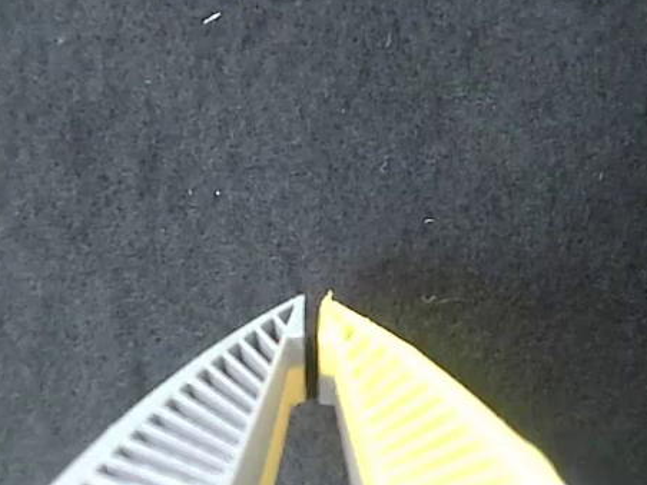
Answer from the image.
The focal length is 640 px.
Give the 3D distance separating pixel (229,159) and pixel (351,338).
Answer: around 6 cm
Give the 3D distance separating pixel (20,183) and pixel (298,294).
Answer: around 8 cm
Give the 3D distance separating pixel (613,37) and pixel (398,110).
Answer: around 5 cm
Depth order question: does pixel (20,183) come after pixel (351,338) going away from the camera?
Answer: yep
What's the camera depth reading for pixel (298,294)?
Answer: around 15 cm
